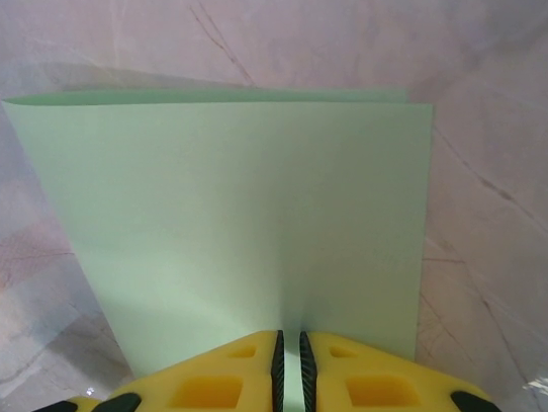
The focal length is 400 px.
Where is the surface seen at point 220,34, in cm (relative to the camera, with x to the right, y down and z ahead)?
(-0.9, -2.9, 6.7)

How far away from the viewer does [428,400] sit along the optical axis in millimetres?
60

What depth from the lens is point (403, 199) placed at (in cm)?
6.3

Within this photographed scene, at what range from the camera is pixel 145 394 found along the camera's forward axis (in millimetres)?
64

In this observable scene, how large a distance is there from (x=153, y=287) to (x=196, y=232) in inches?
1.26

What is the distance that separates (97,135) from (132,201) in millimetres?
18

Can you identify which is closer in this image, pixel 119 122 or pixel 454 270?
pixel 454 270

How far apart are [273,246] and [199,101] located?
0.105ft

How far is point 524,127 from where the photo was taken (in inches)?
1.96

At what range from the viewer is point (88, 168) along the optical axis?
3.98 inches

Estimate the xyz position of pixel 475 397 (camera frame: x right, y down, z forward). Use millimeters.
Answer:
(31, 30, 60)

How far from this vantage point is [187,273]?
10.2 centimetres

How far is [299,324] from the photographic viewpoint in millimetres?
90

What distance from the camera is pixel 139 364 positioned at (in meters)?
0.146

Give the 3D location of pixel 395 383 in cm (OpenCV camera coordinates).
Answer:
(2.1, 3.1, 6.9)

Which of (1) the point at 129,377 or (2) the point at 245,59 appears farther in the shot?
(1) the point at 129,377

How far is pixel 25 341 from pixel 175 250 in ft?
0.539

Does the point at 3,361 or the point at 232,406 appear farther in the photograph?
the point at 3,361

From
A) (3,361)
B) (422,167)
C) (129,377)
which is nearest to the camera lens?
(422,167)

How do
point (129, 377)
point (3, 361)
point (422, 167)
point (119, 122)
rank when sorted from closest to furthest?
point (422, 167) → point (119, 122) → point (129, 377) → point (3, 361)

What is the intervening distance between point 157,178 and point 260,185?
27 mm

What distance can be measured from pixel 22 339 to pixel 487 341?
22.7 cm

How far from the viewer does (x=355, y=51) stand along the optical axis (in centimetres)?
5.7
